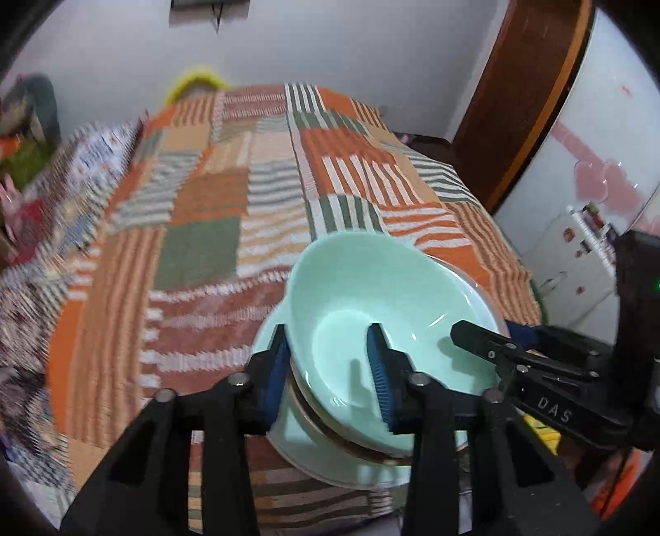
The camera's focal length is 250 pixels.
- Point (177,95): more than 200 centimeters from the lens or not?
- no
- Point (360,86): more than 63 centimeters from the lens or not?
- yes
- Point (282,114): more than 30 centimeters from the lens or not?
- yes
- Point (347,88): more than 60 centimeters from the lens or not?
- yes
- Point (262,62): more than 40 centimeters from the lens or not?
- yes
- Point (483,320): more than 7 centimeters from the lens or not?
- yes
